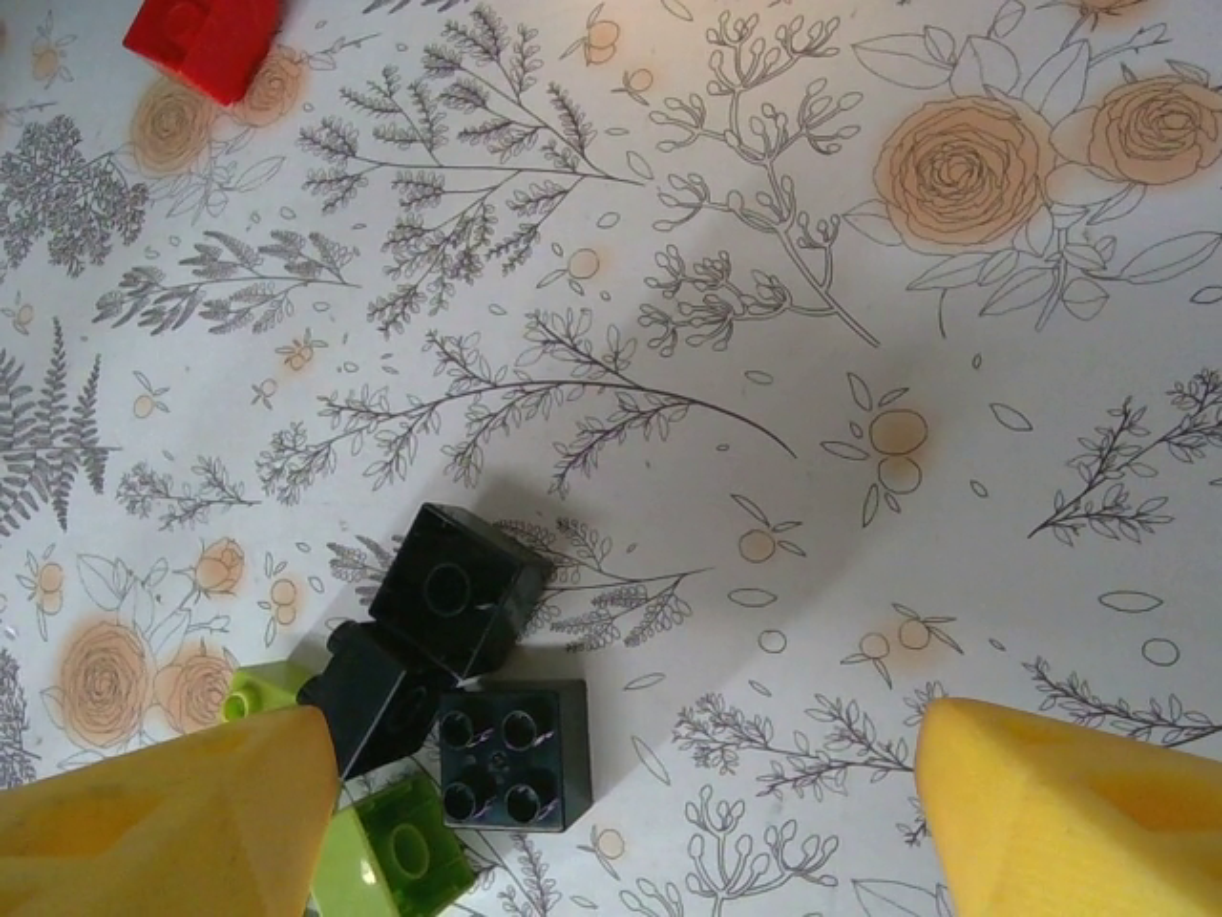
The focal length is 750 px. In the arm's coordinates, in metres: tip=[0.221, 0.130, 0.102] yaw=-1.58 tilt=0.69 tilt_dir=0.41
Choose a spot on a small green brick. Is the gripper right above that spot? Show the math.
Small green brick: at (392, 860)
Where the gripper would land: (744, 672)
Offset right in the picture ≈ -0.080 m
Offset up in the picture ≈ -0.041 m
Picture right, in the arm's axes = (cos(yaw), sin(yaw)) = (cos(-1.58), sin(-1.58)) = (-0.009, -1.000)
Picture up, in the arm's axes = (-sin(yaw), cos(yaw)) = (1.000, -0.009)
Move = offset right * picture right + offset up * picture up = -0.080 * (-0.009, -1.000) + (-0.041) * (1.000, -0.009) = (-0.040, 0.080) m
Target = tip + move = (0.221, 0.130) + (-0.040, 0.080) = (0.181, 0.210) m
Distance to move = sqrt((-0.040)^2 + 0.080^2) = 0.089 m
Lined up (within 0.02 m)? 0.089 >= 0.02, so no
